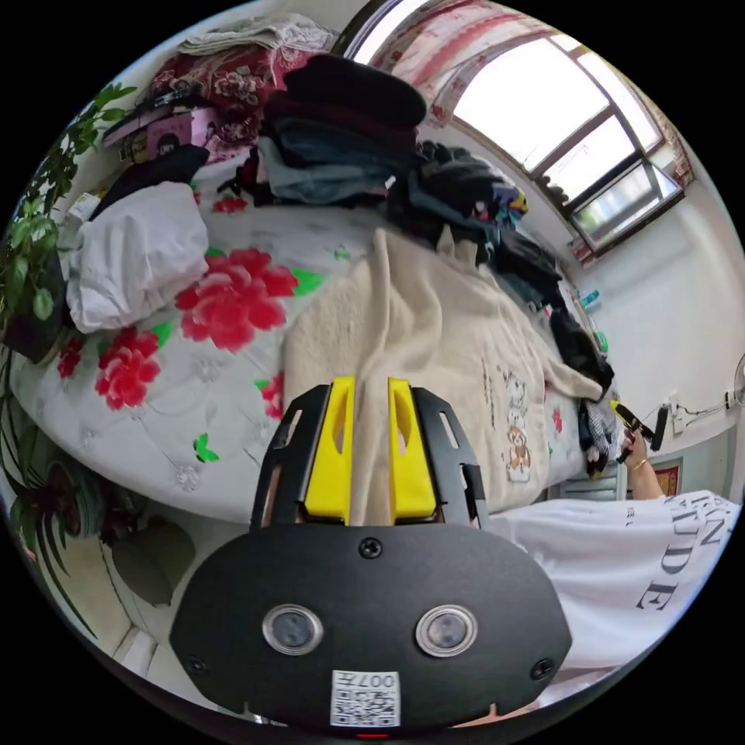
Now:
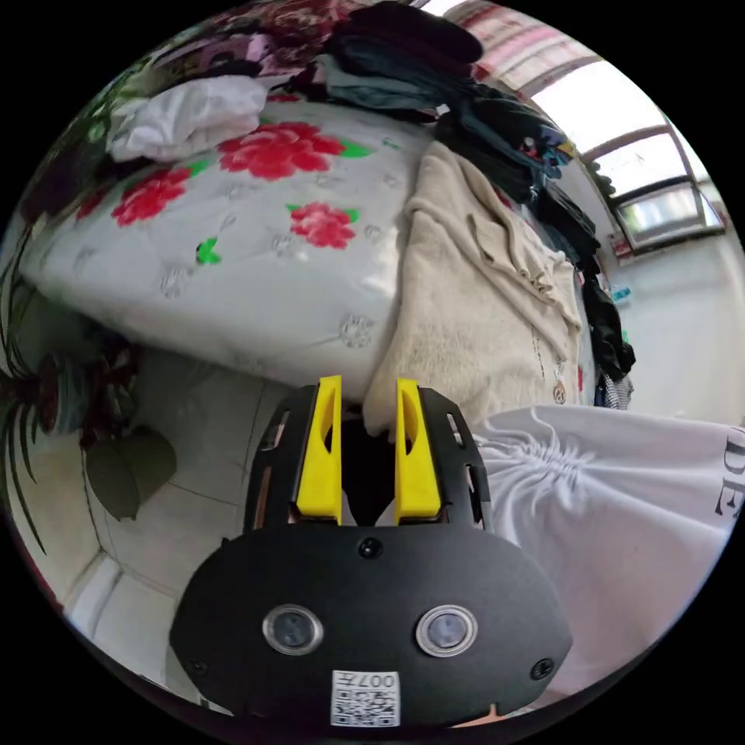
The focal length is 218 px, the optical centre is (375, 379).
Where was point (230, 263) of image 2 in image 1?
[226, 460]
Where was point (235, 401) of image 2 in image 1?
hidden
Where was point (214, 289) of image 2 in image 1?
[222, 483]
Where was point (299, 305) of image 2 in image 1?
hidden
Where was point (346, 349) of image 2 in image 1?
hidden
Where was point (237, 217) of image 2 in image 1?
[217, 407]
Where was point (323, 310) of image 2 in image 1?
hidden
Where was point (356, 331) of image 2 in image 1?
hidden
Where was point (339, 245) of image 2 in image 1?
hidden
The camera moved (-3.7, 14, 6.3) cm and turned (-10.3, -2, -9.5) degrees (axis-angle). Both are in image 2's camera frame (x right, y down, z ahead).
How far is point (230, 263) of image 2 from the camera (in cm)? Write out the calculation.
Same point in image 1: (226, 460)
Lens distortion: too large to triangulate
Depth by eye ≈ 16.9 cm
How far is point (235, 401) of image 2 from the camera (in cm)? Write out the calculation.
Same point in image 1: hidden, so can't triangulate
Depth by eye ≈ 83.8 cm
